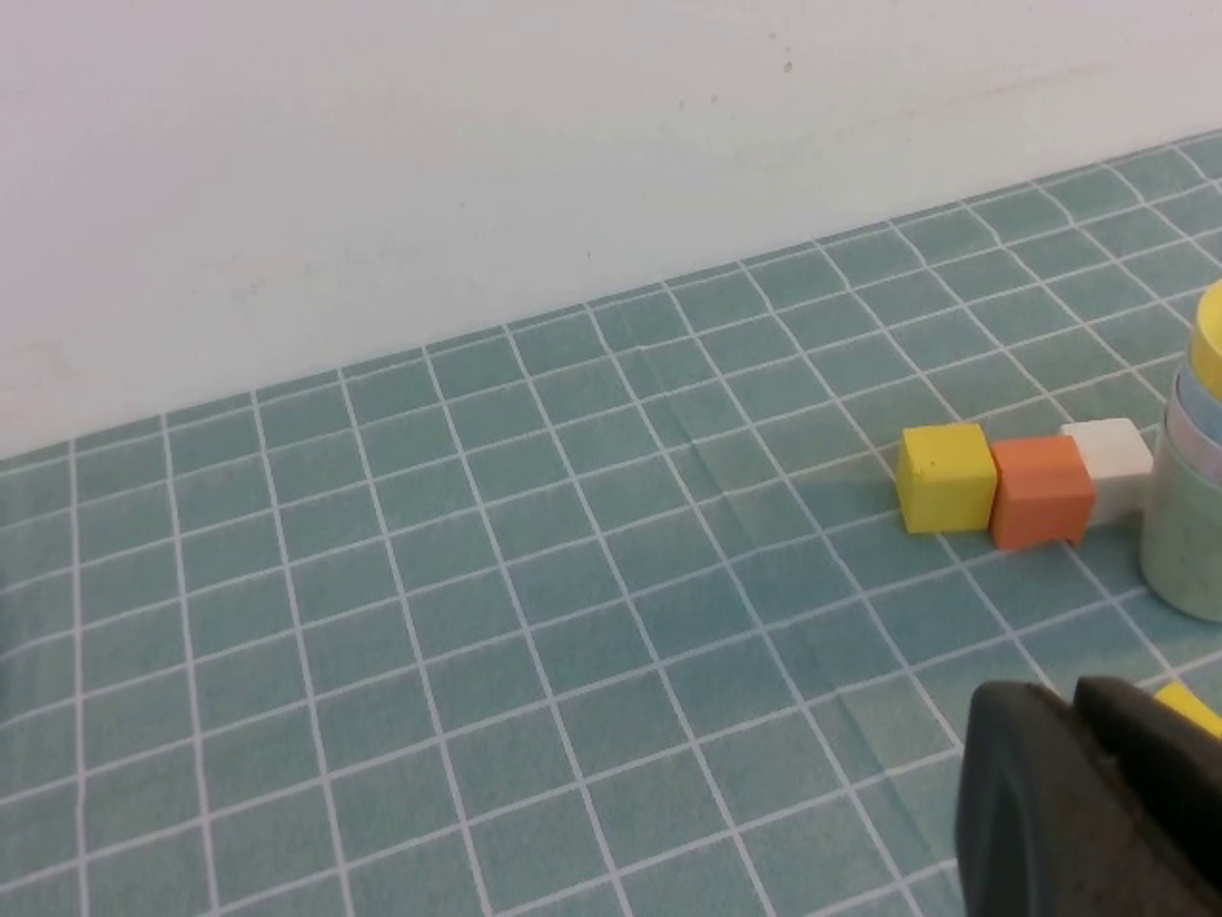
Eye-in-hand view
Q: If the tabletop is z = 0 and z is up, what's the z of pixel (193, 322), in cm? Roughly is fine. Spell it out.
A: five centimetres
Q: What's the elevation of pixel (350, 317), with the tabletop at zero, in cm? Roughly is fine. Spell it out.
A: three centimetres
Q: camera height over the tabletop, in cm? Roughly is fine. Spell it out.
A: forty-one centimetres
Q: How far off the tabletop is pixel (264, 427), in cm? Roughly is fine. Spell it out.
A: zero centimetres
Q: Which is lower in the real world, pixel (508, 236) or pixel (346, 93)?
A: pixel (508, 236)
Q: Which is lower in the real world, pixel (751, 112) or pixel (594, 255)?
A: pixel (594, 255)
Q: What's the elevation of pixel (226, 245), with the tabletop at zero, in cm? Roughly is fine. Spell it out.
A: nine centimetres
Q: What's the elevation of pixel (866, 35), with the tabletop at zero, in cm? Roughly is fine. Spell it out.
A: twelve centimetres
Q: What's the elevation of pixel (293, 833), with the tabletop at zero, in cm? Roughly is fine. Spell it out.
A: zero centimetres
